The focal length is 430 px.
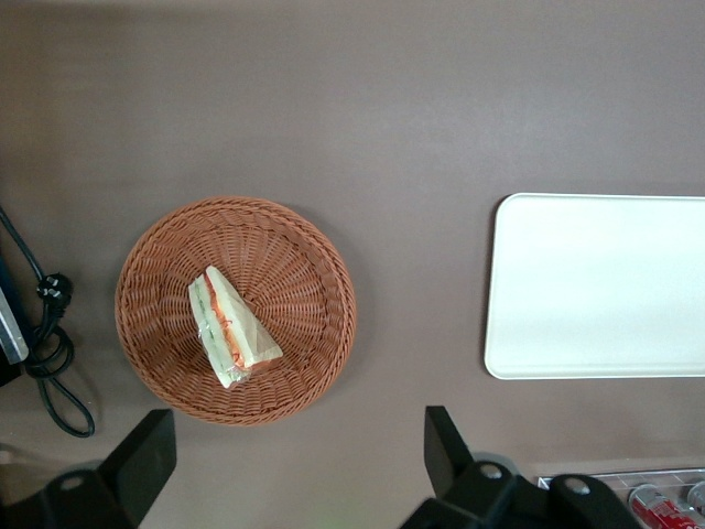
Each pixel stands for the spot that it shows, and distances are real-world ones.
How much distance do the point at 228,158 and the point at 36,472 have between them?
521mm

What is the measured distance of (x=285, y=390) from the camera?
56.7cm

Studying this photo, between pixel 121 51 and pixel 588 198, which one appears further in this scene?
pixel 588 198

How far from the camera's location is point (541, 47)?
1.771 ft

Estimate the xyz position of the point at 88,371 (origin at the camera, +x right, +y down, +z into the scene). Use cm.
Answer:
(-36.5, 13.9, 58.0)

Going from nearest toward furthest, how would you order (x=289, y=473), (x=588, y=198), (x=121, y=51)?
(x=121, y=51), (x=588, y=198), (x=289, y=473)

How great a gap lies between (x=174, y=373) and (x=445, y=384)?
0.374 metres

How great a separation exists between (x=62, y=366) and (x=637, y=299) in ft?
2.620

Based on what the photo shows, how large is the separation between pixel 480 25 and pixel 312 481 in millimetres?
666

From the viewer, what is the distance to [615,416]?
2.126ft

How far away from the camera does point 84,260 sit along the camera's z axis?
0.551 m

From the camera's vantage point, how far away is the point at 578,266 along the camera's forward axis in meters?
0.596

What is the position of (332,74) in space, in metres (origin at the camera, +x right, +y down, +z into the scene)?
(-0.029, -0.243, 0.529)

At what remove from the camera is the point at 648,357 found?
631mm

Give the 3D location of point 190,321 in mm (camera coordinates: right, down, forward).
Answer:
(-218, 67, 560)

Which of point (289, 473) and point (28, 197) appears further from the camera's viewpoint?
point (289, 473)

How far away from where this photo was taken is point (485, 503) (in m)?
0.093

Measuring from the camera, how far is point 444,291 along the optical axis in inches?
23.33

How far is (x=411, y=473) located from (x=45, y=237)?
0.603m

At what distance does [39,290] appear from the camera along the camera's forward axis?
1.711ft

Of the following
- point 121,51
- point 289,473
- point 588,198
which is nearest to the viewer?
point 121,51

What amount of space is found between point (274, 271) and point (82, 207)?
0.258 meters
